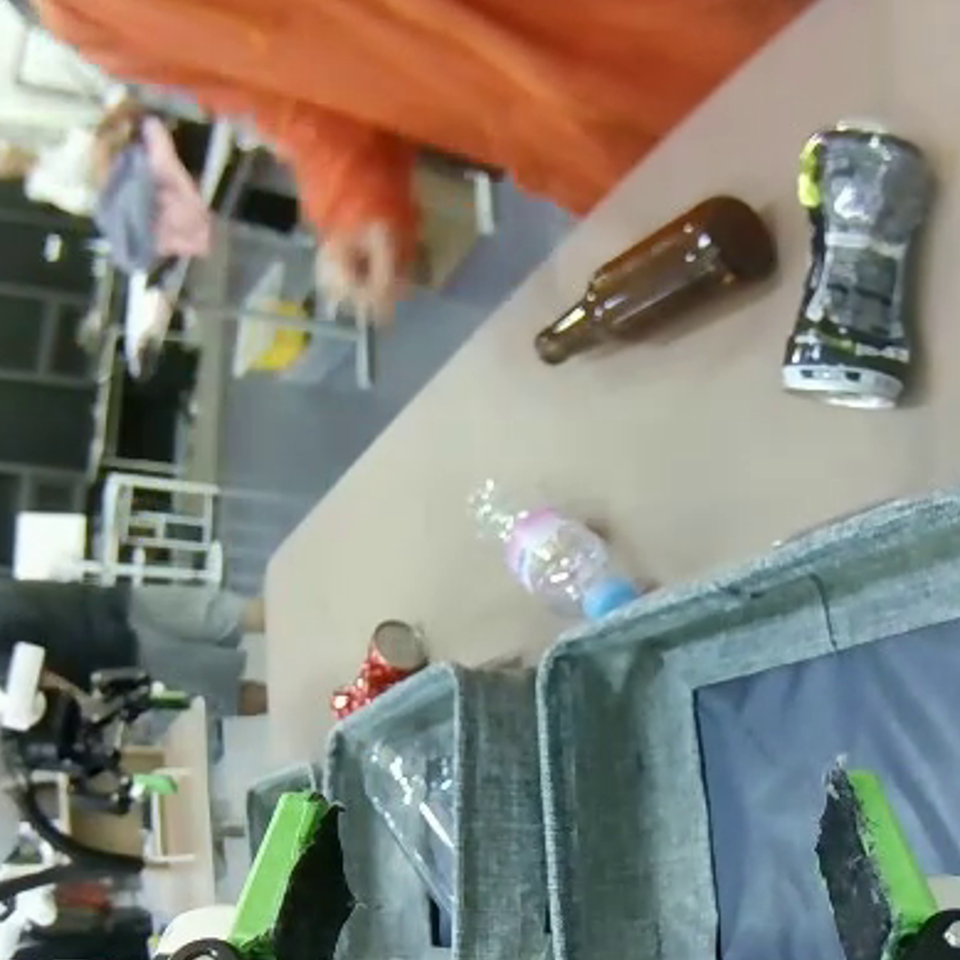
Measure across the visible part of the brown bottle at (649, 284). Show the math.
Physical size ≈ 5.0 cm
Endpoints: (631, 247), (668, 323)
Size in the image = √((668 − 631)² + (323 − 247)²) = 85 px
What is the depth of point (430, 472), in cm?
82.0
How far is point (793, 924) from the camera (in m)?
0.419
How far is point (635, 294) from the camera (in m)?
0.504
